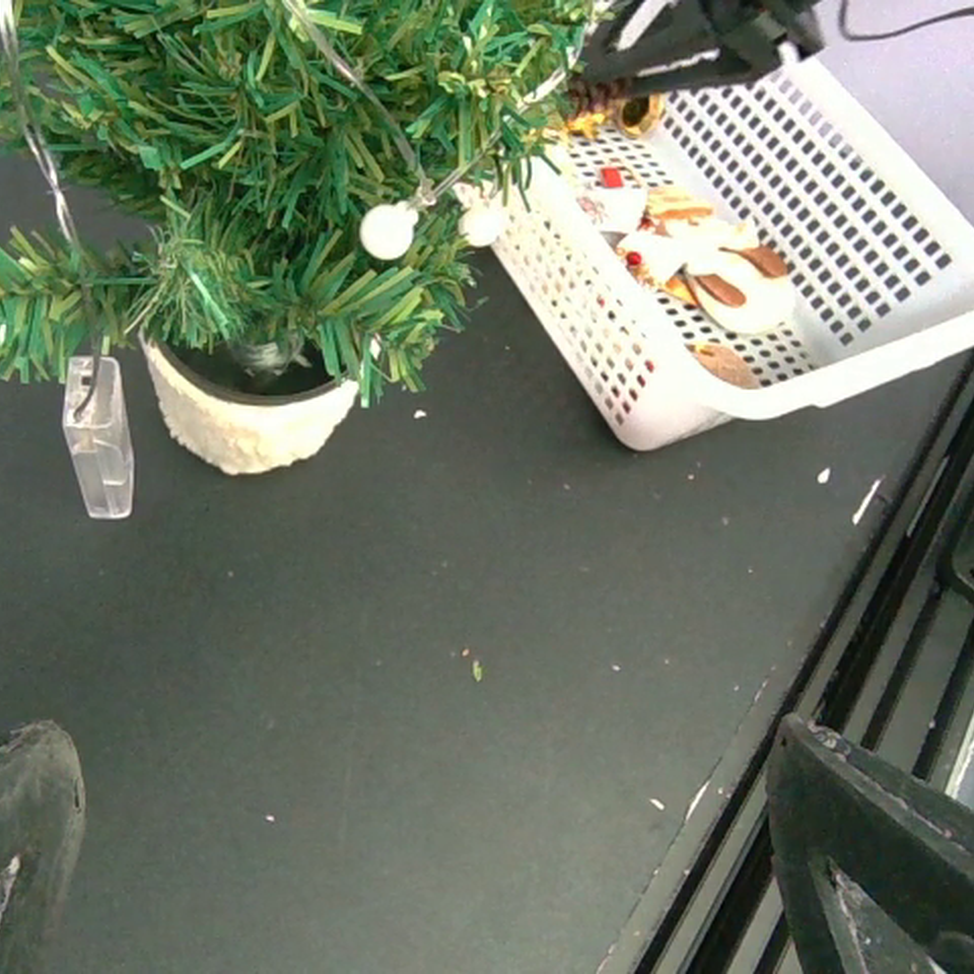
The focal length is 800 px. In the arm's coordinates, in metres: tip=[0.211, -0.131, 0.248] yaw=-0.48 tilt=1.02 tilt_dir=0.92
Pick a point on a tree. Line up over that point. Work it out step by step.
Tree: pixel (193, 110)
Where the gripper would land: (262, 909)
Offset right in the picture: about -0.054 m
Offset up in the picture: about 0.161 m
Picture right, in the arm's axes = (cos(yaw), sin(yaw)) = (cos(-0.48), sin(-0.48)) = (0.887, -0.462)
Picture up, in the arm's axes = (-sin(yaw), cos(yaw)) = (0.462, 0.887)
Move = offset right * picture right + offset up * picture up = -0.054 * (0.887, -0.462) + 0.161 * (0.462, 0.887) = (0.026, 0.168) m
New position = tip + move = (0.211, -0.131) + (0.026, 0.168) = (0.237, 0.037) m
Distance to move = sqrt(0.026^2 + 0.168^2) = 0.170 m
Lined up to begin with (within 0.02 m)? 0.170 >= 0.02, so no
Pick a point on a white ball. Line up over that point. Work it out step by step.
White ball: pixel (388, 224)
Where the gripper would land: (262, 909)
Offset right in the picture: about 0.000 m
Offset up in the picture: about 0.161 m
Picture right, in the arm's axes = (cos(yaw), sin(yaw)) = (cos(-0.48), sin(-0.48)) = (0.887, -0.462)
Picture up, in the arm's axes = (-sin(yaw), cos(yaw)) = (0.462, 0.887)
Move = offset right * picture right + offset up * picture up = 0.000 * (0.887, -0.462) + 0.161 * (0.462, 0.887) = (0.074, 0.143) m
New position = tip + move = (0.211, -0.131) + (0.074, 0.143) = (0.285, 0.012) m
Distance to move = sqrt(0.074^2 + 0.143^2) = 0.161 m
Lined up to begin with (within 0.02 m)? 0.161 >= 0.02, so no
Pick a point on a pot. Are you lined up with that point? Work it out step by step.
Pot: pixel (240, 431)
Where the gripper would land: (262, 909)
Offset right in the picture: about -0.034 m
Offset up in the picture: about 0.176 m
Picture right, in the arm's axes = (cos(yaw), sin(yaw)) = (cos(-0.48), sin(-0.48)) = (0.887, -0.462)
Picture up, in the arm's axes = (-sin(yaw), cos(yaw)) = (0.462, 0.887)
Move = offset right * picture right + offset up * picture up = -0.034 * (0.887, -0.462) + 0.176 * (0.462, 0.887) = (0.051, 0.172) m
New position = tip + move = (0.211, -0.131) + (0.051, 0.172) = (0.262, 0.041) m
Distance to move = sqrt(0.051^2 + 0.172^2) = 0.179 m
Lined up (within 0.02 m)? 0.179 >= 0.02, so no
